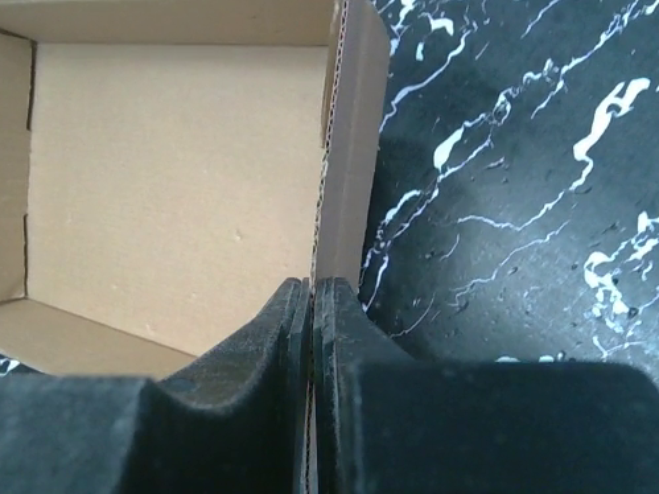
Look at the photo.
> Guess how far the surface at <320, 105> is from the lens. In centimeters, please. Answer in JSON.
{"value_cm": 25.1}
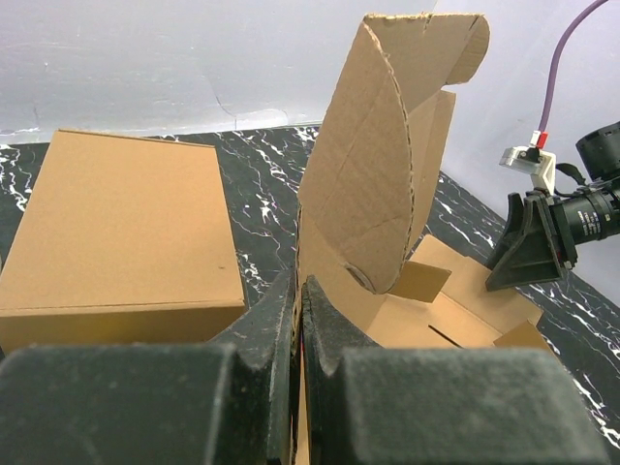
> Guess how far the surface at <231, 68> is from the lens. In centimeters, please. Answer in JSON.
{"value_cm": 62.8}
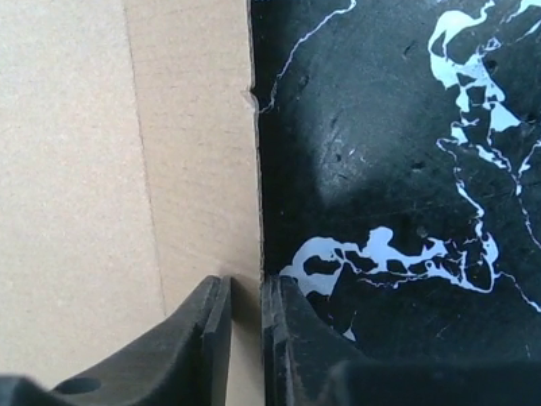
> Guess how far the surface at <329, 229> is from the lens. In centimeters, please. Answer in JSON.
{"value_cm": 15.3}
